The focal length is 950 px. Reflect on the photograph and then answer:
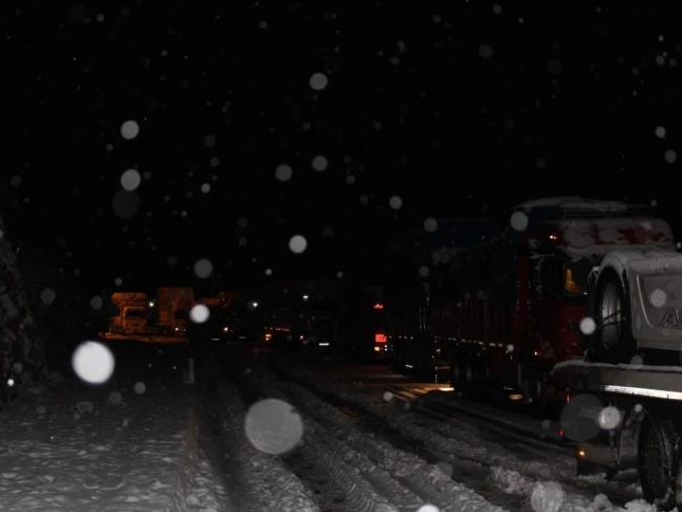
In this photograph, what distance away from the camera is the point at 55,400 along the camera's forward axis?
19.4 meters

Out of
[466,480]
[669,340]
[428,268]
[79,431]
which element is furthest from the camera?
[428,268]

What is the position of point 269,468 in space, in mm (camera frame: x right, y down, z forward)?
(-961, 2833, 12670)

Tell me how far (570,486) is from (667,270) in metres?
3.18

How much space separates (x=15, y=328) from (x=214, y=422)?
5.39 m

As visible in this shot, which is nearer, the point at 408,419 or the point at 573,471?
the point at 573,471

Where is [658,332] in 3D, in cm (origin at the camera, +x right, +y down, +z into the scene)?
(319, 77, 955)

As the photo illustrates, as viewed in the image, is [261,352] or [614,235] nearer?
[614,235]

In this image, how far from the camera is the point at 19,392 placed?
64.8ft

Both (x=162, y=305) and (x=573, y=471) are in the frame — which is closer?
(x=573, y=471)

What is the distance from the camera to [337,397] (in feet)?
74.1

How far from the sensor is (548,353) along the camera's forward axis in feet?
58.2

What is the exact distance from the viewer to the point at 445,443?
14.7 meters

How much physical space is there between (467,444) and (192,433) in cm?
449

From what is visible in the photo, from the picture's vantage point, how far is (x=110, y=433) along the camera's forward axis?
14.6m

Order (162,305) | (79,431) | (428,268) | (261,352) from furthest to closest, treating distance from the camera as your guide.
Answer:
(162,305), (261,352), (428,268), (79,431)

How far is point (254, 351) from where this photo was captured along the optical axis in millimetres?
45899

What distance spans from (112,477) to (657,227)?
1142 centimetres

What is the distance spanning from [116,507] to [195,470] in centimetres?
317

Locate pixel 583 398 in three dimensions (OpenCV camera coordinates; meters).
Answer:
(2.83, 1.67, 11.11)

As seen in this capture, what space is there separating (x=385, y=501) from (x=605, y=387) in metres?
2.68

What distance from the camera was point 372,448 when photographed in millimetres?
14391

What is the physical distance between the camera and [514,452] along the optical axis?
1392 cm
